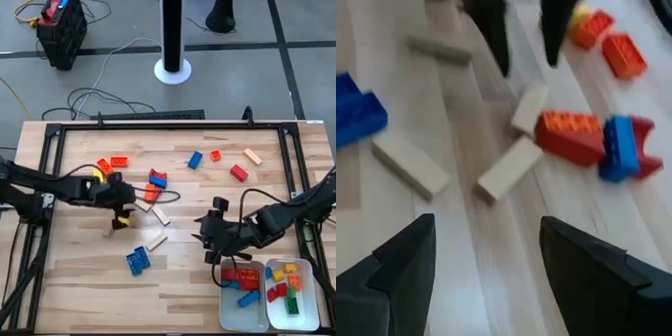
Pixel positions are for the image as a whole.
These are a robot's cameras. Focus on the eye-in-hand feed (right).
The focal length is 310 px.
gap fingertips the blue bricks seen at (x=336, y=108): 221 mm
